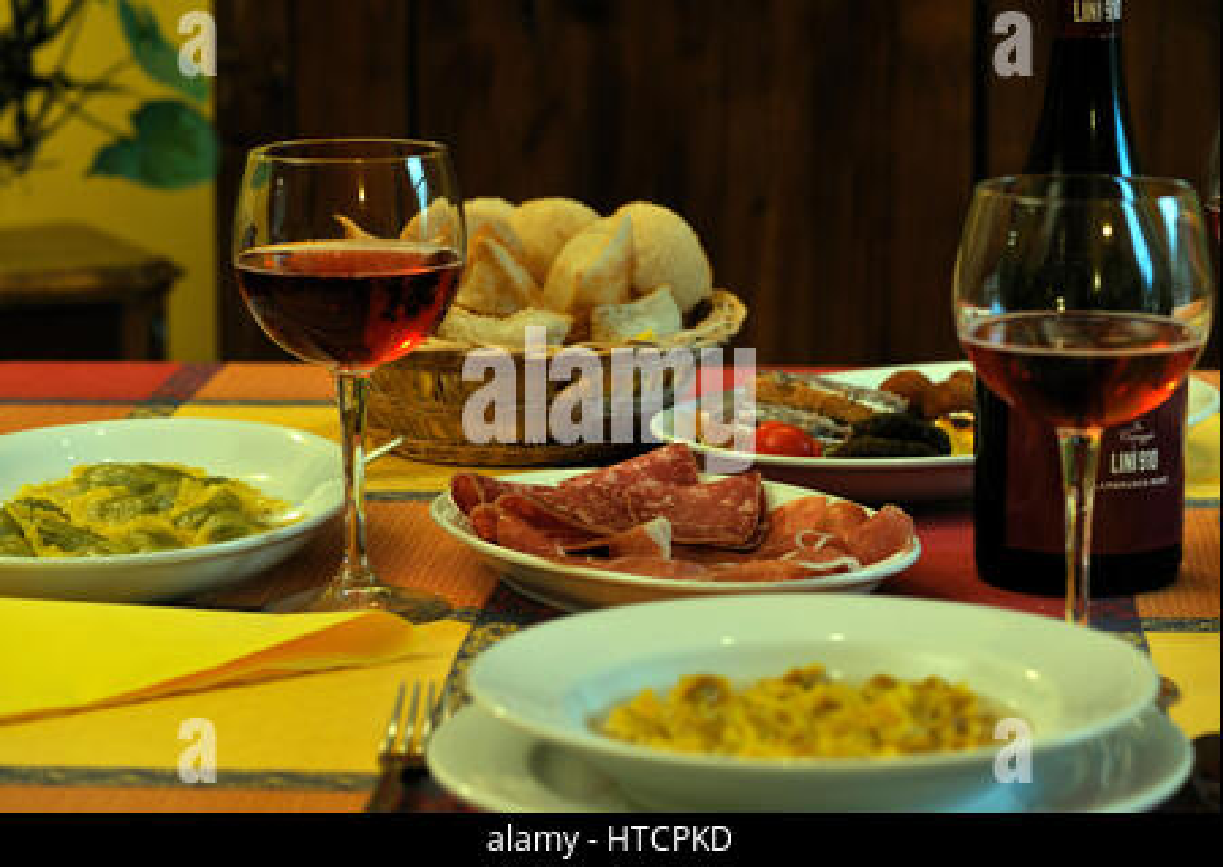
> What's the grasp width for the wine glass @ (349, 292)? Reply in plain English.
It measures about 9.2 cm.
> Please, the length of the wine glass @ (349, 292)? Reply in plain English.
Looks like 20.1 cm.
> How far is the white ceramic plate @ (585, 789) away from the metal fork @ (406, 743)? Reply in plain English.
roughly 7.2 cm
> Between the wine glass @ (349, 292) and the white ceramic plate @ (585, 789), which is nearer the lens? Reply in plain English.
The white ceramic plate is closest.
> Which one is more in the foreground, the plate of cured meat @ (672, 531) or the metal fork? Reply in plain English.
The metal fork is the nearer one.
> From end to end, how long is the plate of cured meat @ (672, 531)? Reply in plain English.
20.8 cm.
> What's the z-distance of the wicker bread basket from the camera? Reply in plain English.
Depth: 139.4 cm.
